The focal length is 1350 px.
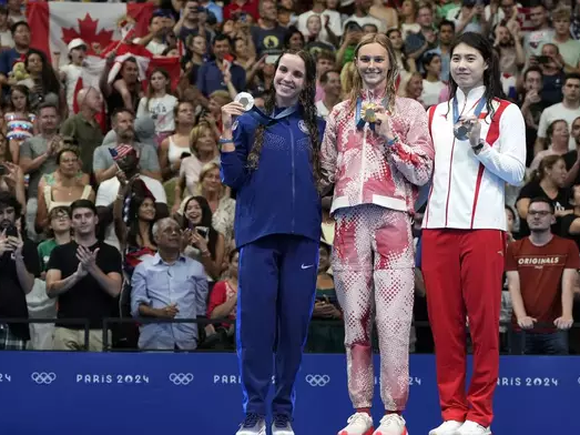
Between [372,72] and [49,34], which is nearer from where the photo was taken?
[372,72]

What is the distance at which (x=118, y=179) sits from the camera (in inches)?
438

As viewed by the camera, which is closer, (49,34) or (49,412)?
(49,412)

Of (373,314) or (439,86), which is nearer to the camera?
(373,314)

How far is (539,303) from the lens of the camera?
9285 mm

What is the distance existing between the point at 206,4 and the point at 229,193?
4.86m

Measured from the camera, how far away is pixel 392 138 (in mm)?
6717

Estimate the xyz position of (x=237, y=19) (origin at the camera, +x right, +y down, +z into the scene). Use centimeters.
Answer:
(-59, -224, 1526)

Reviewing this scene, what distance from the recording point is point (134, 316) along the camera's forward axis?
9498 millimetres

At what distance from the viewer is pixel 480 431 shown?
666 cm

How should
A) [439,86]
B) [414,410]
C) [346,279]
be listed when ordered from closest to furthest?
1. [346,279]
2. [414,410]
3. [439,86]

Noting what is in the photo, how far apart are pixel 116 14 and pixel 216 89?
8.02 ft

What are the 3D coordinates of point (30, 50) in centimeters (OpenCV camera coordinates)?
(-268, -172, 1392)

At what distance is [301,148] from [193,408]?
7.65 feet

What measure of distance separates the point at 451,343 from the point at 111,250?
376 centimetres

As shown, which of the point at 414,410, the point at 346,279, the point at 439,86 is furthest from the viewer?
the point at 439,86

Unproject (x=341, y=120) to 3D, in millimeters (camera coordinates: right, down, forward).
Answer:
(267, -507, 7032)

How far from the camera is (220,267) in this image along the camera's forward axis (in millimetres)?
10429

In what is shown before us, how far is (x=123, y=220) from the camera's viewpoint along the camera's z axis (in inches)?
421

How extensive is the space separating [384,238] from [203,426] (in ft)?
7.58

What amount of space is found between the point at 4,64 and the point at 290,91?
7679 millimetres

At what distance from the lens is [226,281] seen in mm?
9827

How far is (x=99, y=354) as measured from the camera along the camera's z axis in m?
8.63
